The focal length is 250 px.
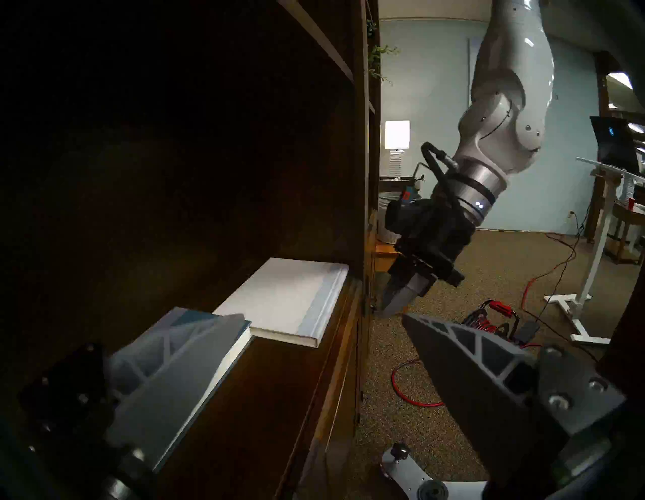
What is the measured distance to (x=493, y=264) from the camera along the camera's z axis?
6.882 feet

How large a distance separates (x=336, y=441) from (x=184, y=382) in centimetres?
39.4

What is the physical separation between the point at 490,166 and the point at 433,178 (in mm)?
2971

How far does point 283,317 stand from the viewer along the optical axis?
15.59 inches

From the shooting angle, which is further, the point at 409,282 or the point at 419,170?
the point at 419,170

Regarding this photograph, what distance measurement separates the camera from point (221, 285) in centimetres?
52.7

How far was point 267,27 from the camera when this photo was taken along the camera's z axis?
0.182 m

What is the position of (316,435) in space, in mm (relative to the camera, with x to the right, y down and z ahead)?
(-6, 206, 253)

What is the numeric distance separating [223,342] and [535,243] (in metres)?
3.404

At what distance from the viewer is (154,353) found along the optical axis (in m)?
0.069

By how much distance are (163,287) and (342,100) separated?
17.96 inches

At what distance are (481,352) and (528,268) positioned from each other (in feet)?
8.690

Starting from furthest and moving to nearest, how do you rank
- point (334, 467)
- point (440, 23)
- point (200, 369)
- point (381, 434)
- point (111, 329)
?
point (440, 23) > point (381, 434) > point (334, 467) > point (111, 329) > point (200, 369)

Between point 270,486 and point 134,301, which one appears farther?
point 134,301

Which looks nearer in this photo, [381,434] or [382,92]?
[381,434]

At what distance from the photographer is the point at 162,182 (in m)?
0.372

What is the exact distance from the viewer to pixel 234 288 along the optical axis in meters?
0.515

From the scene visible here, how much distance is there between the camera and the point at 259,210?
0.584 meters

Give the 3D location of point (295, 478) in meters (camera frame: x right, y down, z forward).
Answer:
(-0.026, 0.223, 0.207)

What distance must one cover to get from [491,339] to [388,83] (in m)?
3.207

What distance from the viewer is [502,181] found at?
27.3cm

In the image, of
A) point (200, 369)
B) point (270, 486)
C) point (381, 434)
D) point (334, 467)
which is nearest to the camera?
point (200, 369)

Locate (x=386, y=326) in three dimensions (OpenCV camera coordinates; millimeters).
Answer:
(400, 464, 1482)
